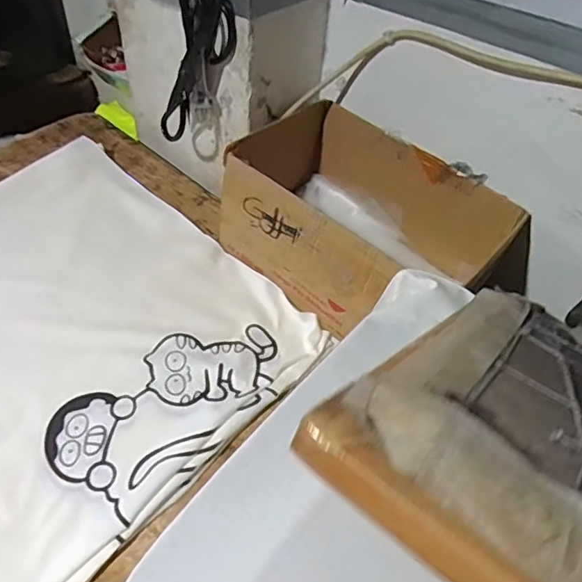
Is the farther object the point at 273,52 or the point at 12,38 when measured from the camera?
the point at 12,38

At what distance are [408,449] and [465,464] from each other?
26 millimetres

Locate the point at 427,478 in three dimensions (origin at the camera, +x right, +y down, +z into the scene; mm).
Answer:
(61, 84, 246)

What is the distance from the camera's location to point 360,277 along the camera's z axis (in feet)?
2.30

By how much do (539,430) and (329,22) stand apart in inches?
28.63

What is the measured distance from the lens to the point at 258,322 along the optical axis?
80.4 cm

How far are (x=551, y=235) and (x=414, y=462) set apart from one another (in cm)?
60.9

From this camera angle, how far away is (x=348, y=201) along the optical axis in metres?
0.96

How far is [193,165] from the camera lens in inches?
38.84

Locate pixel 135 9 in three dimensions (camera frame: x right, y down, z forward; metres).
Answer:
(-0.251, -0.456, 0.875)

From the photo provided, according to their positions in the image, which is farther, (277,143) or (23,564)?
(277,143)

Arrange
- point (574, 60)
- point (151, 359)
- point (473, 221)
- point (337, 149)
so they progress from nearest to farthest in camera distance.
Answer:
point (574, 60)
point (151, 359)
point (473, 221)
point (337, 149)

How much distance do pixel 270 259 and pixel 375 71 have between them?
1.046 feet

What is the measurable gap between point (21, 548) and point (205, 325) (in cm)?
35.0

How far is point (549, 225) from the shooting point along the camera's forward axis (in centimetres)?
75.2

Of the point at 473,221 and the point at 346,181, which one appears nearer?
the point at 473,221

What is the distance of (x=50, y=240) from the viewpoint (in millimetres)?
831

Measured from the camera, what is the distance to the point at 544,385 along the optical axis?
0.37 meters

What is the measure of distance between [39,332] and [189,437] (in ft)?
0.85

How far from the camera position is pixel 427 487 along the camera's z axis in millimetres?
244

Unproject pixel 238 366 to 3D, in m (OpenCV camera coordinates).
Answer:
(-0.073, 0.105, 0.750)

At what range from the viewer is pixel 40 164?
92.6cm

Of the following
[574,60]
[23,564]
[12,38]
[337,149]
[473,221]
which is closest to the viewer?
[23,564]
